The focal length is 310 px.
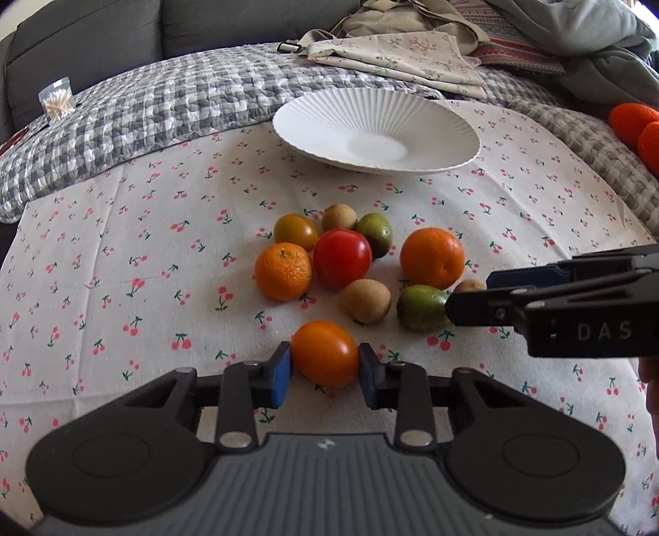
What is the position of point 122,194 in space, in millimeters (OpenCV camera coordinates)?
(-229, -94, 283)

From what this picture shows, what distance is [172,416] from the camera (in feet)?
0.213

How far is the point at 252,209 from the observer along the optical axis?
0.824 ft

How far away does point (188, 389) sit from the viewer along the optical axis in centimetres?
8.2

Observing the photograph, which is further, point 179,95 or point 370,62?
point 370,62

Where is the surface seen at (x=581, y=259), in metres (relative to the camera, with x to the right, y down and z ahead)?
(0.156, -0.011, 0.139)

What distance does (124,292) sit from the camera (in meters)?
0.202

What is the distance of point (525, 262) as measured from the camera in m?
0.211

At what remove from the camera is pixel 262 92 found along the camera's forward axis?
1.160 feet

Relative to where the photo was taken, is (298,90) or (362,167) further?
(298,90)

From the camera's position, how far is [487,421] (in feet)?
0.201

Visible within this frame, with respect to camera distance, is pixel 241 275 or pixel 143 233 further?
pixel 143 233

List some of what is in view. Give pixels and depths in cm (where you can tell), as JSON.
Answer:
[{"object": "white ribbed plate", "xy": [297, 136]}, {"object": "small clear jar", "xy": [58, 99]}, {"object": "cherry-print cloth", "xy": [124, 289], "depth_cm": 20.4}, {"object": "orange tomato", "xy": [325, 351], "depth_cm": 13.8}, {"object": "red tomato", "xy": [342, 258], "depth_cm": 18.8}, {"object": "grey checked quilt", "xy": [165, 107], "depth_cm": 32.3}]

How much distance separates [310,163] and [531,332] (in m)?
0.262

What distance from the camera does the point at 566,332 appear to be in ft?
0.260

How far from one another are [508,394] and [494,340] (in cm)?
11.3

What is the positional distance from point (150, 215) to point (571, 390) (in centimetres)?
37.5

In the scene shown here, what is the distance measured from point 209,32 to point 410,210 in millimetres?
780
